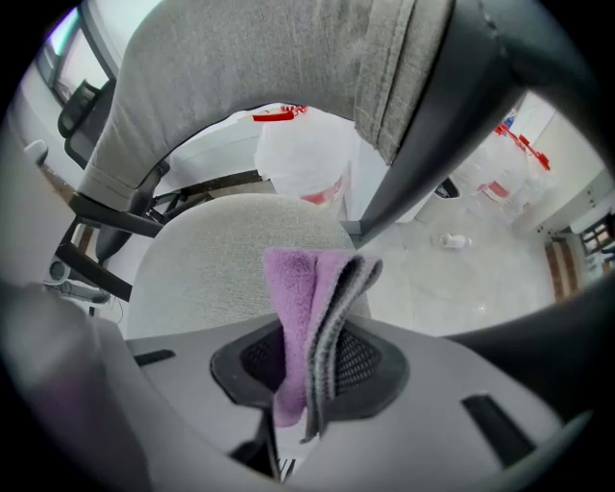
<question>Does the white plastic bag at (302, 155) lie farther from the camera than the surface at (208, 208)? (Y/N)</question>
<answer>Y</answer>
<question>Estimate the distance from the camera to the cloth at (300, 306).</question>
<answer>0.082 meters, roughly.</answer>
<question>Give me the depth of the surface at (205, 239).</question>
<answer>The surface at (205, 239) sits about 0.192 meters away.</answer>
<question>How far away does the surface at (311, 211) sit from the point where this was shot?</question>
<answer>Maybe 0.188 meters.</answer>
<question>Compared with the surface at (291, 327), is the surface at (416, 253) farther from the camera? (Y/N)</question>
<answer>Y</answer>
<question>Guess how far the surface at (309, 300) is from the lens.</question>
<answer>I'd estimate 0.083 meters.</answer>
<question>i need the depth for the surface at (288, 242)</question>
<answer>The depth is 0.172 meters.</answer>
